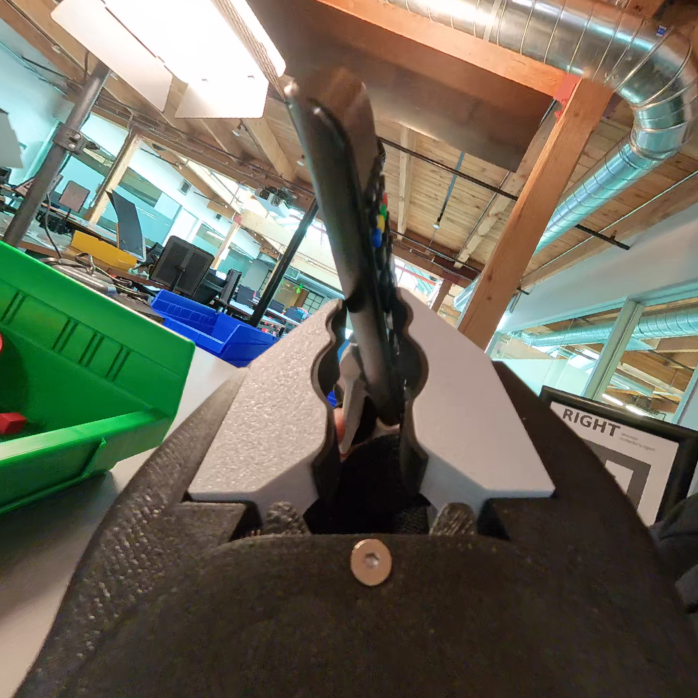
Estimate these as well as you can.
**What is the distance between the camera and the long black remote control at (350, 235) (cm)?**
10 centimeters.

**What's the spatial distance between the green bin at (97, 348) and the long black remote control at (350, 235) (cm)?**
25 centimeters.

**Which has more distance from the camera: the surface at (693, 258) or the green bin at (97, 348)?**
The surface at (693, 258).

